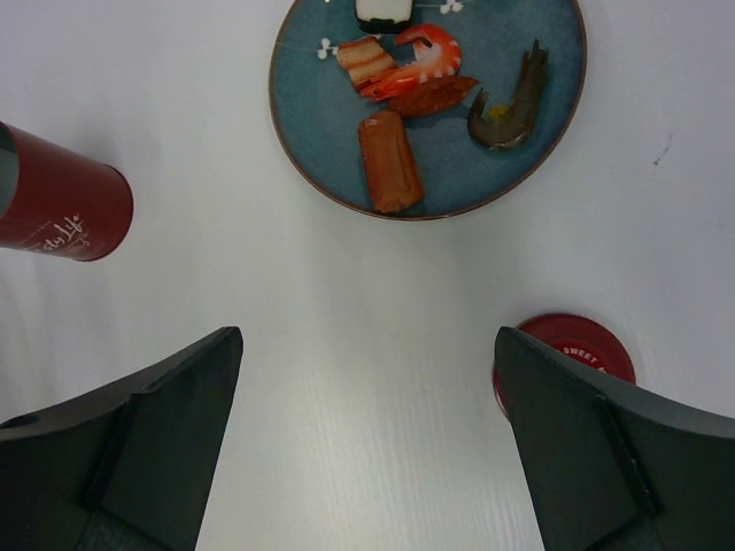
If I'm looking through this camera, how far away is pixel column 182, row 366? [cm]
10.9 cm
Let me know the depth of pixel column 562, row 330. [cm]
27.7 cm
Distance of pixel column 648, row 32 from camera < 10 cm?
no
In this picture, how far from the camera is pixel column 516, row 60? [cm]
30.5 cm
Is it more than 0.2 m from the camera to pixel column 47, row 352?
yes
